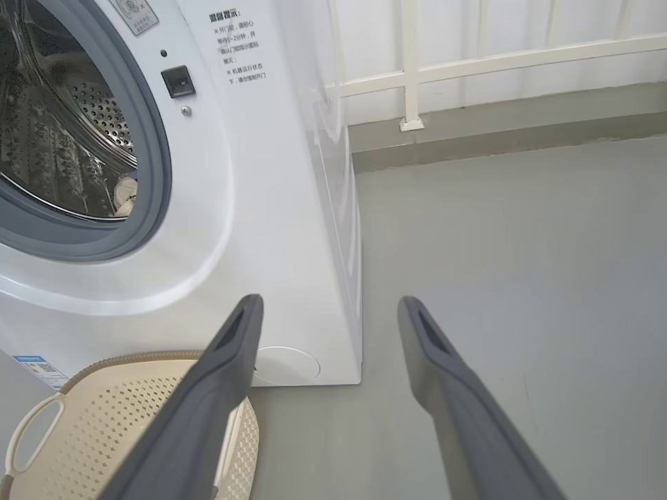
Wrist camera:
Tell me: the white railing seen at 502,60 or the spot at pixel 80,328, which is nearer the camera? the spot at pixel 80,328
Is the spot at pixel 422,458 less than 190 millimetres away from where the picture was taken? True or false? false
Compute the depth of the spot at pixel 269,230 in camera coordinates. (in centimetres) ~33.3 centimetres
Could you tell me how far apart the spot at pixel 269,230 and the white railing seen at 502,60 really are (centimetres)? ~98.7 centimetres
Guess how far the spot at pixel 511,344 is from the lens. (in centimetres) ~52.9 centimetres
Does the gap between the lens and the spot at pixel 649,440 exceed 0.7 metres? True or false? false
